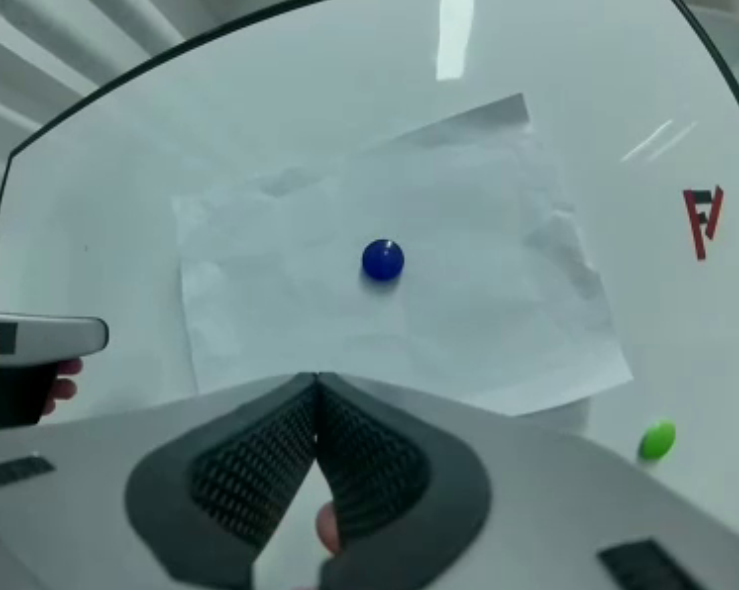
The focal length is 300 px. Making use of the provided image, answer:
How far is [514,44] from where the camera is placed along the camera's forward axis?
206 millimetres

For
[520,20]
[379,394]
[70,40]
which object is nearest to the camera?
[379,394]

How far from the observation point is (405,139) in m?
0.218

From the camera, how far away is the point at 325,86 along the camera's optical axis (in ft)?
0.747

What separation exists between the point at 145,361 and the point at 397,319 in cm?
23.7

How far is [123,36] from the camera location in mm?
414

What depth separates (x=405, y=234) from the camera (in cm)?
21.7

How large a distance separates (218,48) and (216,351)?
1.128 ft

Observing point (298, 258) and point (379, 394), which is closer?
point (379, 394)

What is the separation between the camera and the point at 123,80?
26.8cm

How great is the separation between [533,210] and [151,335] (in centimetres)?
34.2

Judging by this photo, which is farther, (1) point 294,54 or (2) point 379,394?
(1) point 294,54

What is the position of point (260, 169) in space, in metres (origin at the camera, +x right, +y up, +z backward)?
(-0.094, 0.108, -0.233)

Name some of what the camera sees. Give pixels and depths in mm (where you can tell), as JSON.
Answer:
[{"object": "blue magnet", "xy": [381, 262], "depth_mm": 210}, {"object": "green magnet", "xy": [654, 444]}]

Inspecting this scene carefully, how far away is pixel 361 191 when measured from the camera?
0.221 m

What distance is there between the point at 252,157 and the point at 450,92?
0.185m

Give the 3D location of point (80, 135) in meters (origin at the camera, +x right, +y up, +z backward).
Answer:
(-0.433, 0.219, -0.278)

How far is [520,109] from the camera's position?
0.676 feet
